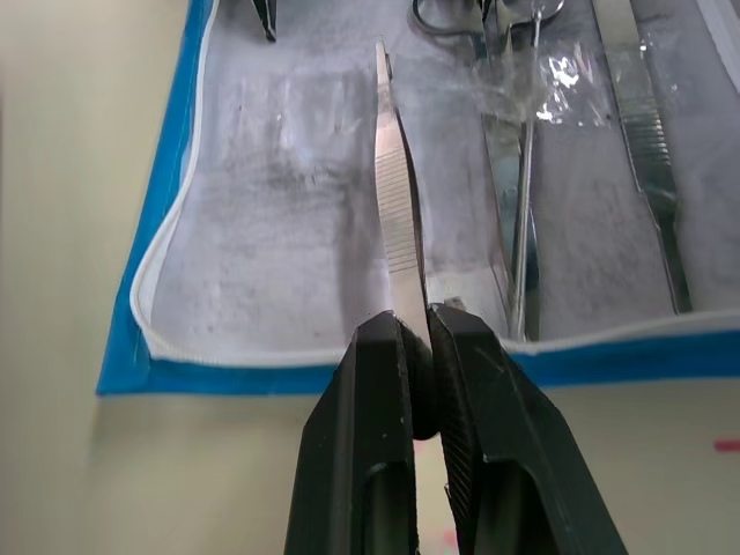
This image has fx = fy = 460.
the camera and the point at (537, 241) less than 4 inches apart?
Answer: No.
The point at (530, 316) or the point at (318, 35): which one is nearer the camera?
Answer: The point at (530, 316).
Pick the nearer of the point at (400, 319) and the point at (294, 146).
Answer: The point at (400, 319).
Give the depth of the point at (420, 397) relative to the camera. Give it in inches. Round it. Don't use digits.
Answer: Three inches.
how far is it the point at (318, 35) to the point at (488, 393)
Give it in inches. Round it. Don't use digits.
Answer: Six inches.
